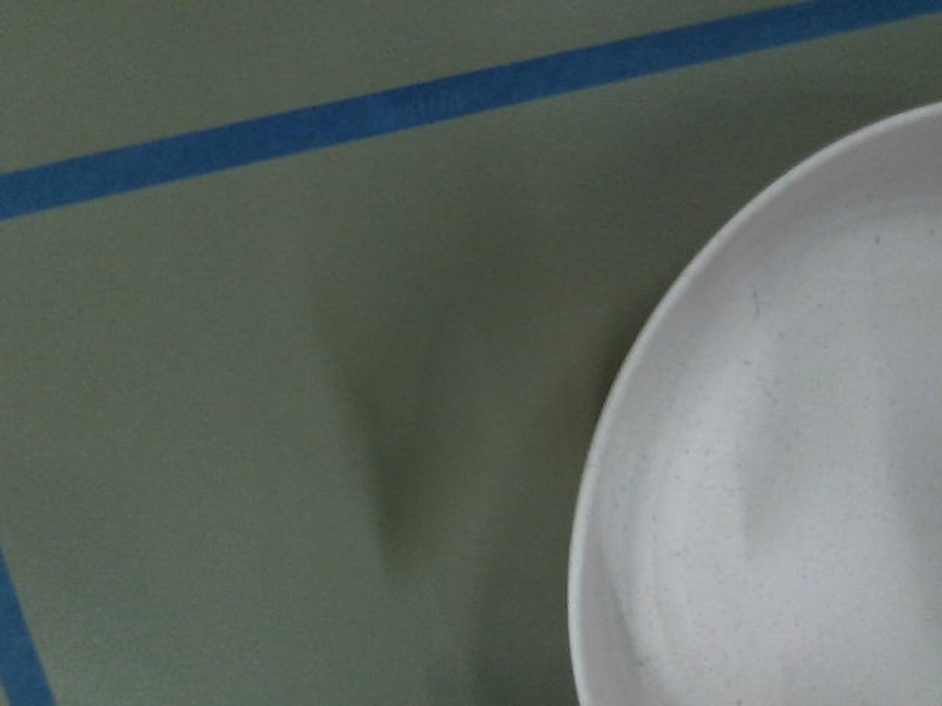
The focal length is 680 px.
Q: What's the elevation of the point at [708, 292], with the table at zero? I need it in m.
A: It's 0.017 m up.
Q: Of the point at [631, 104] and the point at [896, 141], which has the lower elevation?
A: The point at [631, 104] is lower.
